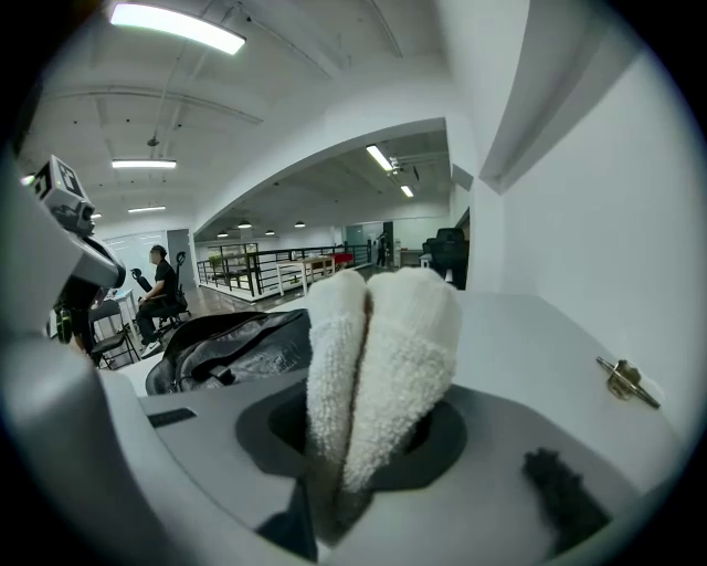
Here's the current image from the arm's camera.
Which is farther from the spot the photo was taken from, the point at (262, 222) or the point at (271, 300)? The farther one is the point at (262, 222).
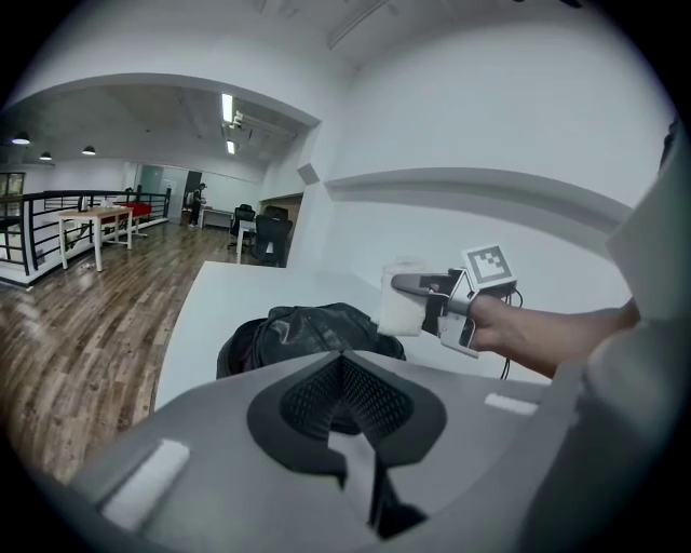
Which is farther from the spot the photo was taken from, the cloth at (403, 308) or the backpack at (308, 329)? The farther one is the backpack.
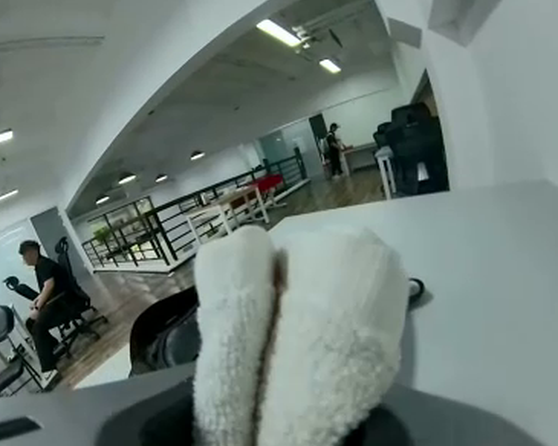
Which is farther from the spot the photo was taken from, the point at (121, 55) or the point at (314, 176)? The farther one is the point at (314, 176).
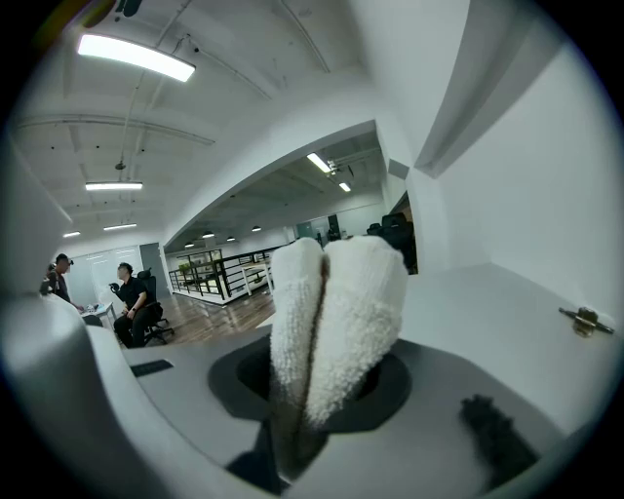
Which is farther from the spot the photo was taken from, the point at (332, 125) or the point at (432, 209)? The farther one is the point at (332, 125).
